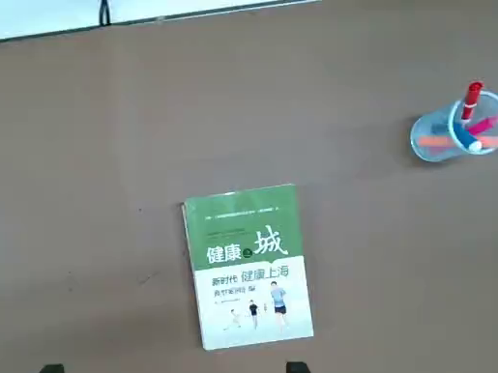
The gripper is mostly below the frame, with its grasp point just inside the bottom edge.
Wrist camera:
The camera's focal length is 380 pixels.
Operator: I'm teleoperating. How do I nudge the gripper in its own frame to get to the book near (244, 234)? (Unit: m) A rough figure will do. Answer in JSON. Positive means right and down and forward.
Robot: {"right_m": 0.08, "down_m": 0.00, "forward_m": 0.43}
